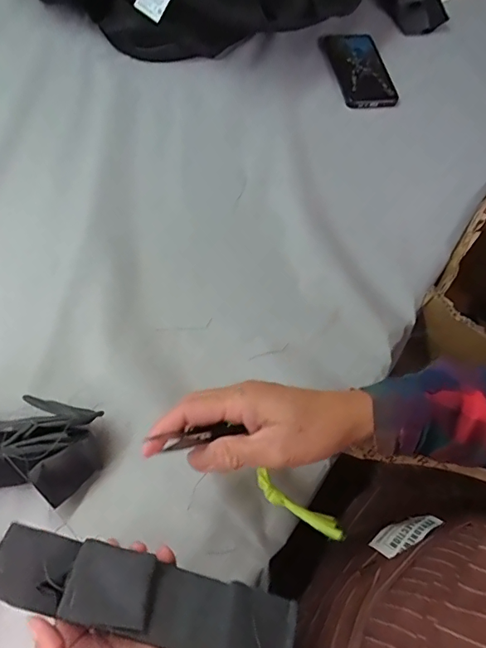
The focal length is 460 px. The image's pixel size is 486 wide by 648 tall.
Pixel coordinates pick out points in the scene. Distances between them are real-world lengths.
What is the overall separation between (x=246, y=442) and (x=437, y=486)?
0.834ft

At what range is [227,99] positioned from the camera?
63.5cm

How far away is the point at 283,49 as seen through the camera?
0.698 m

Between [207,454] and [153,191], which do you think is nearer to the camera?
[207,454]

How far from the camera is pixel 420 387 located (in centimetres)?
33.8

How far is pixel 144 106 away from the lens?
629mm

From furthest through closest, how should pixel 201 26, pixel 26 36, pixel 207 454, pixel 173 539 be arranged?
pixel 26 36
pixel 201 26
pixel 173 539
pixel 207 454

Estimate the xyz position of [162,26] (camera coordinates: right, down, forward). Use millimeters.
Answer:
(-111, -411, 638)

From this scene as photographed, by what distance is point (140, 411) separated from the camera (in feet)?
1.400

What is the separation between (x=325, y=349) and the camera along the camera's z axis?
1.536 ft

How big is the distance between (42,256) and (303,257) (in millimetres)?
282

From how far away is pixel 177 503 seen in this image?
38.7 cm

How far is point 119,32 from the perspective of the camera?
0.670 metres

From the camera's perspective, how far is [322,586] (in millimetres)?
385

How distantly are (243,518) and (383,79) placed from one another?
0.618 metres

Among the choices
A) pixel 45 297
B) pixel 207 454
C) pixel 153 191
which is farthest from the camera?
pixel 153 191

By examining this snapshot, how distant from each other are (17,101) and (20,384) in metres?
0.423

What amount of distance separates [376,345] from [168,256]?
238 mm

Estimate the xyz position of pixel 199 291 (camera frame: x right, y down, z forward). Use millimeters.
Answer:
(-47, -35, 495)

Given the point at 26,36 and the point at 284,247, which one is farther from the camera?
the point at 26,36

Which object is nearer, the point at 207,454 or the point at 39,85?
the point at 207,454

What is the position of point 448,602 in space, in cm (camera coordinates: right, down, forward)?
(10.2, 13.8, 23.0)

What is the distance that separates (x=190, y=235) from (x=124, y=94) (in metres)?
0.273
